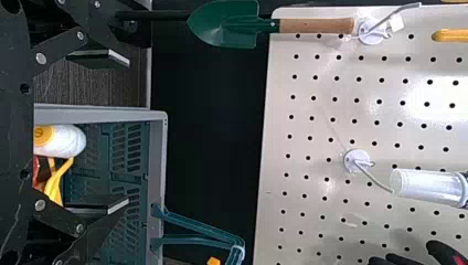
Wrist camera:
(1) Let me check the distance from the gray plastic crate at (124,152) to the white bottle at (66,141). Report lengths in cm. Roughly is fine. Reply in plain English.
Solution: The segment joining the gray plastic crate at (124,152) and the white bottle at (66,141) has a length of 7 cm.
